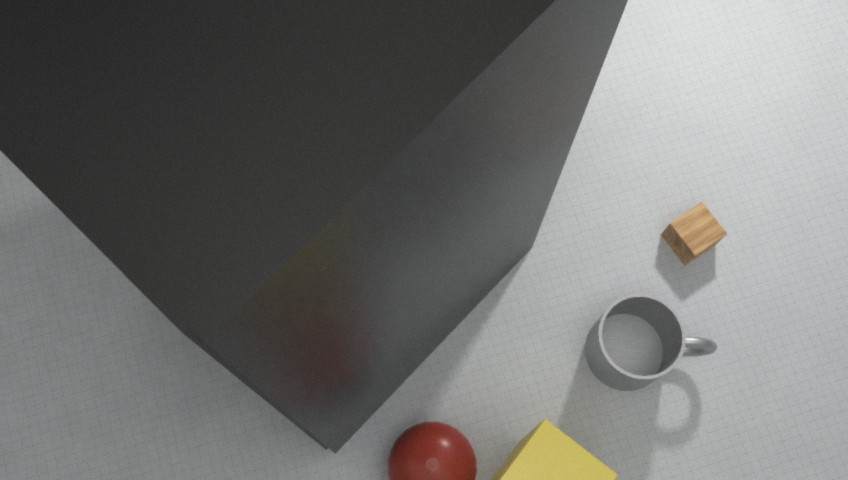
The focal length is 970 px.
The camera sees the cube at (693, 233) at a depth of 93.3 cm.
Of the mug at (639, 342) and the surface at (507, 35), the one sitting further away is the mug at (639, 342).
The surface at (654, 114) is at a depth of 101.1 cm.
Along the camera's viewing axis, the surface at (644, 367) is 93.1 cm out.
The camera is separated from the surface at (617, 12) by 51.7 cm.
